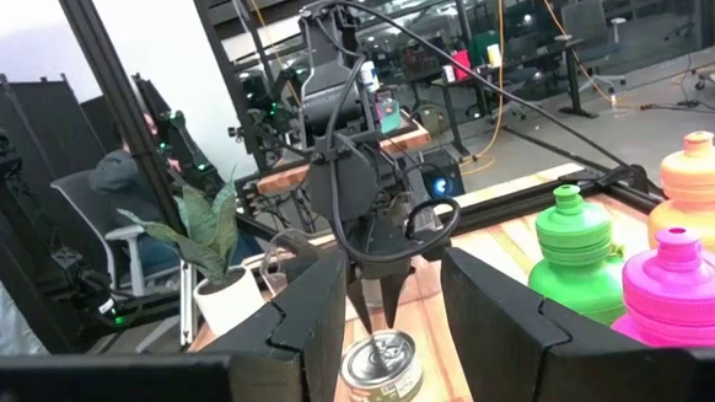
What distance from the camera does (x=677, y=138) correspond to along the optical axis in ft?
8.829

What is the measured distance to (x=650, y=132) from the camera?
2974 mm

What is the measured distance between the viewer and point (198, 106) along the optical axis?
2881 mm

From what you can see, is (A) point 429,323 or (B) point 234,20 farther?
(B) point 234,20

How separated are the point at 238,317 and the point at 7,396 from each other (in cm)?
62.4

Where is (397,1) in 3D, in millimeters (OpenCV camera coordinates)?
(426, -2115, 4251)

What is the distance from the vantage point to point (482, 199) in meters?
0.796

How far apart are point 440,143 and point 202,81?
2.473 metres

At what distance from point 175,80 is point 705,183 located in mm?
3111

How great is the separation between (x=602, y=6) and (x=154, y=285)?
5.061 m

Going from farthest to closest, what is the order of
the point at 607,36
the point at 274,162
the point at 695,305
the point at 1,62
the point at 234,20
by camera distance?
the point at 607,36 > the point at 234,20 > the point at 1,62 > the point at 274,162 > the point at 695,305

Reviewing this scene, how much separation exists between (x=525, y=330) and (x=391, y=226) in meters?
0.343

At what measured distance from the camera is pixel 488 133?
14.156ft

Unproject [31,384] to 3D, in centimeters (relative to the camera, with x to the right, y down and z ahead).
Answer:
(-2.8, 1.6, 3.5)

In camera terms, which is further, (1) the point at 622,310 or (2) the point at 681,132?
(2) the point at 681,132

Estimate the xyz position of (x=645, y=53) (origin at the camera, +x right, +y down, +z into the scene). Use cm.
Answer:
(315.6, -161.3, 431.5)

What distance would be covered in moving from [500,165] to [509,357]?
3.454 metres

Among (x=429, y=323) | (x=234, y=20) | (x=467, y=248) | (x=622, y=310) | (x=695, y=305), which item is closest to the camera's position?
(x=695, y=305)

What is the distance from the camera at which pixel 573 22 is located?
12.723 ft

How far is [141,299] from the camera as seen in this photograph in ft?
2.582

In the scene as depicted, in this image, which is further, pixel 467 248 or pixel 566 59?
pixel 566 59

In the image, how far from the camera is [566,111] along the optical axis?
4.158m

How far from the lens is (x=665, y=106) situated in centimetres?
337.1
